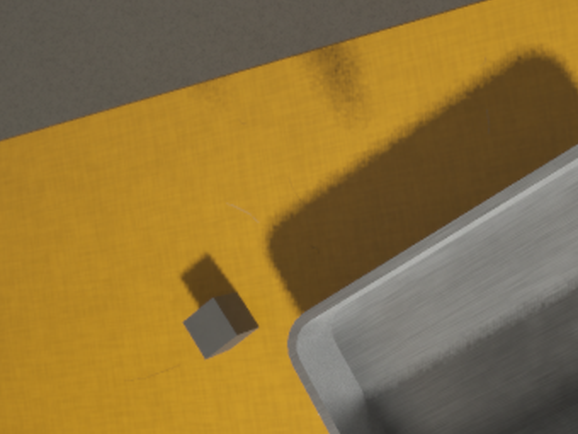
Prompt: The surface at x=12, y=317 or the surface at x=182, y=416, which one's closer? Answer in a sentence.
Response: When the surface at x=182, y=416 and the surface at x=12, y=317 are compared by distance to the camera, the closer is the surface at x=182, y=416.

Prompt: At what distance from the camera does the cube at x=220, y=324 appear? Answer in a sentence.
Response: The depth of the cube at x=220, y=324 is 336 mm.

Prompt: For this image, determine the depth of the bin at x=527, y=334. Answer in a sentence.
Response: Measured from the camera, the bin at x=527, y=334 is 279 mm away.

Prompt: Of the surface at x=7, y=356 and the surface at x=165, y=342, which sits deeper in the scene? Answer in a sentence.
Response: Comparing the surface at x=165, y=342 and the surface at x=7, y=356, the more distant object is the surface at x=7, y=356.

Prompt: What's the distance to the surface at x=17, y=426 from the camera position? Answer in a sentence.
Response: Along the camera's viewing axis, the surface at x=17, y=426 is 449 mm out.

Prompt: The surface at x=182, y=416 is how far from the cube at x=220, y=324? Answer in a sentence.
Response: The real-world distance between the cube at x=220, y=324 and the surface at x=182, y=416 is approximately 92 mm.

